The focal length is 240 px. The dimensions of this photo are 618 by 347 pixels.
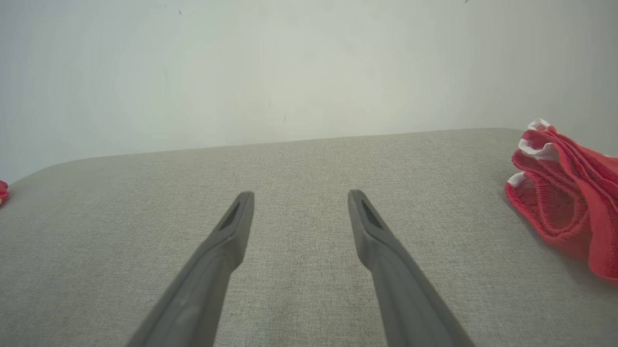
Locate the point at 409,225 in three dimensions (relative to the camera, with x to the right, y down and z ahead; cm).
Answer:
(9.4, 3.2, 22.2)

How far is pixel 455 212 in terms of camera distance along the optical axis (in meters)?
0.231

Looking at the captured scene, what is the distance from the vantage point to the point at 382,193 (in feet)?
0.870

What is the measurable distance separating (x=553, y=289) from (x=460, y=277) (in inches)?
2.47

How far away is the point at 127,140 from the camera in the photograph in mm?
647

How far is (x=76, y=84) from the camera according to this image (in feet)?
1.887

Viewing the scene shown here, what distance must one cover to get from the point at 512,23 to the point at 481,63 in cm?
8.5

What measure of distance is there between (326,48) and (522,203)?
45.3 centimetres

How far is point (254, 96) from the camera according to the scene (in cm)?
56.4

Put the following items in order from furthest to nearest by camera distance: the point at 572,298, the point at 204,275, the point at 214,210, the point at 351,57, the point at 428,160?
the point at 351,57 → the point at 428,160 → the point at 214,210 → the point at 572,298 → the point at 204,275

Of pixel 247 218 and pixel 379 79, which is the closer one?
pixel 247 218

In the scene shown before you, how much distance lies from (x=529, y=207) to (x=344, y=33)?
0.454 metres

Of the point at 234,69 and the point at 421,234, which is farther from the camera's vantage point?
the point at 234,69

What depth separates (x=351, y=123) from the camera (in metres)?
0.578

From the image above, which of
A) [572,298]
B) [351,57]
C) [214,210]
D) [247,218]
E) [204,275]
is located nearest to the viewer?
[204,275]

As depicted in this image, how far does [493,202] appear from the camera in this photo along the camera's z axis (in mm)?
236

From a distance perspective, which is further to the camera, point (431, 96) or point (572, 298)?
point (431, 96)

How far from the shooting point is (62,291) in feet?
0.661

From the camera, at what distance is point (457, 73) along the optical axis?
49.9cm

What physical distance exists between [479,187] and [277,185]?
0.231m

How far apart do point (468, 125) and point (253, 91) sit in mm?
518

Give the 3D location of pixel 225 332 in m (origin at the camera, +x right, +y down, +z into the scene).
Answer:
(-0.059, 0.099, 0.162)

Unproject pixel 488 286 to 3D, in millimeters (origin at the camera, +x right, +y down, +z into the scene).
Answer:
(130, 70, 169)
